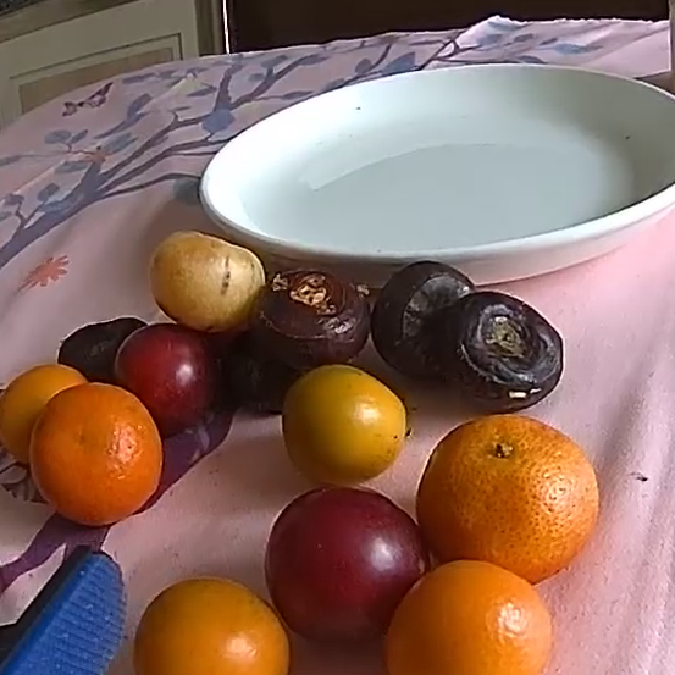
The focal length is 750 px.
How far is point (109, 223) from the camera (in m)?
0.427
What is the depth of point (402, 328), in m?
0.257
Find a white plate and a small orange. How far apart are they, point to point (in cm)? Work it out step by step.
White plate: at (496, 170), depth ≈ 39.9 cm
Small orange: at (509, 490), depth ≈ 17.5 cm
Gap in the image plane ≈ 12.8 cm
Depth gap = 39.9 - 17.5 = 22.4 cm
Total distance = √(gap in the image plane² + depth gap²) = √(12.8² + 22.4²) = 25.8 cm
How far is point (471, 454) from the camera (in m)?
0.184
